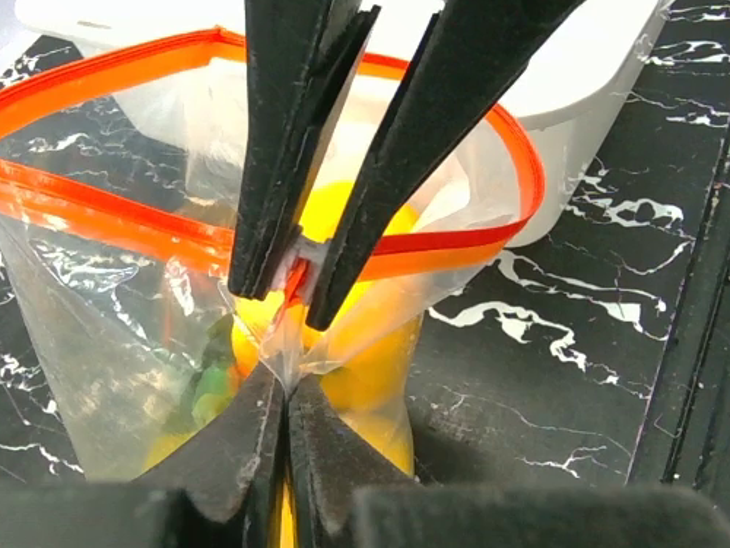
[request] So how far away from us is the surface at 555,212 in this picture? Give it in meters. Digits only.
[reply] 0.399
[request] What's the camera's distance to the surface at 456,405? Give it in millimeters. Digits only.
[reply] 363
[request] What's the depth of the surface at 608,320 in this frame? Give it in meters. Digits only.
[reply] 0.381
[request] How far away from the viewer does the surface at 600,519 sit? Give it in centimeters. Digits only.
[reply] 3.5
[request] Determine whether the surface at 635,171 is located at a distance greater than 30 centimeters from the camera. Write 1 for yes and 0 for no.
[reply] 1
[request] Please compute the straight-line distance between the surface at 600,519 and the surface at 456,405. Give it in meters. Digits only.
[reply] 0.336
